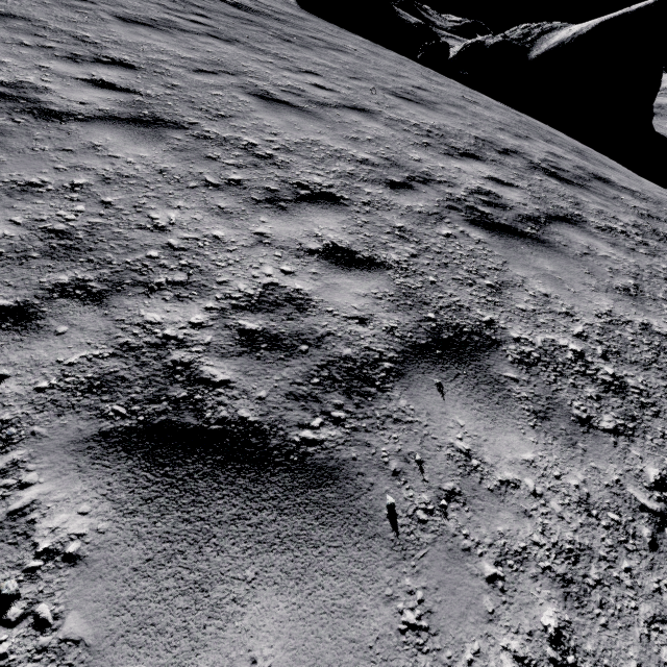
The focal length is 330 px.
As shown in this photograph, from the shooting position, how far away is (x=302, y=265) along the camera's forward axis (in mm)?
2695

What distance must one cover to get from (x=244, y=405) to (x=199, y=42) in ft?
27.9

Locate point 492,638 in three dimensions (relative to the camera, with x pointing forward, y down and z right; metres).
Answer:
(1.33, 1.22, 0.63)

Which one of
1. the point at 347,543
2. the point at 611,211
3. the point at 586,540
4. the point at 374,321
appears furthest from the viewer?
the point at 611,211

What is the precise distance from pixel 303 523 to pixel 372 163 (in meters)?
4.52

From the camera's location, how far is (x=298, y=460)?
1627 mm

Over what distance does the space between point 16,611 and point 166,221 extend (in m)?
2.41

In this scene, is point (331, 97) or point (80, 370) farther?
point (331, 97)

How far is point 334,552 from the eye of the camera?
4.59 feet

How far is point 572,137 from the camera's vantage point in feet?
52.4

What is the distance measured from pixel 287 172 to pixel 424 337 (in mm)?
2566

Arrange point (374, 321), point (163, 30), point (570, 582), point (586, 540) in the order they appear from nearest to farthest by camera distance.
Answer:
point (570, 582), point (586, 540), point (374, 321), point (163, 30)

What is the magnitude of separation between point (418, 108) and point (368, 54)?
562 cm

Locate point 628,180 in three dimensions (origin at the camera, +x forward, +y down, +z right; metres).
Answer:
(9.52, -4.36, 8.43)

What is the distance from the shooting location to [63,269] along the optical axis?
6.81 feet

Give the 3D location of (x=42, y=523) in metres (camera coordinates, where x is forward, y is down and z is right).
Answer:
(1.23, 0.70, -1.08)

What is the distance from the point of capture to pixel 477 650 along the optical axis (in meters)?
1.29

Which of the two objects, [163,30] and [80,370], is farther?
[163,30]

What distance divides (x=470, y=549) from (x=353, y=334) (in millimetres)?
1348

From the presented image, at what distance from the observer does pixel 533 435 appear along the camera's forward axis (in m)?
2.08

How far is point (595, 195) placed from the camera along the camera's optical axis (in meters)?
6.54

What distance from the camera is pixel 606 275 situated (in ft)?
12.9

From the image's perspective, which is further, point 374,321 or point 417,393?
point 374,321
